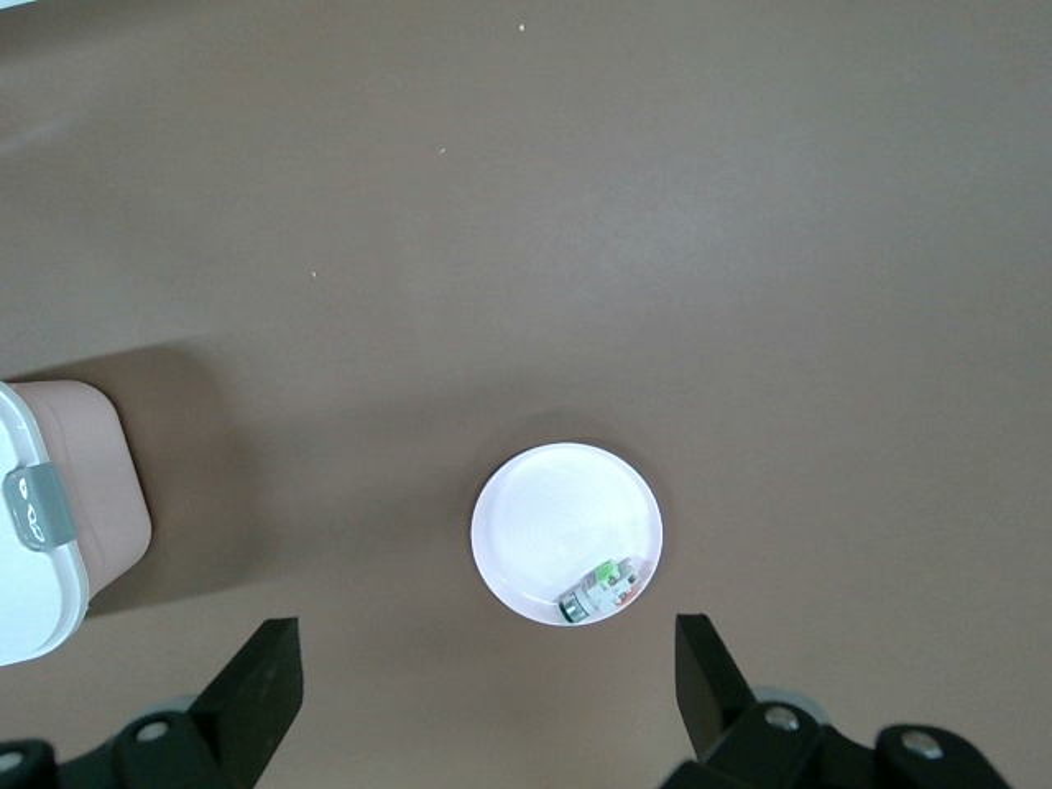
300 mm: is the pink plate wider than that?
Answer:
No
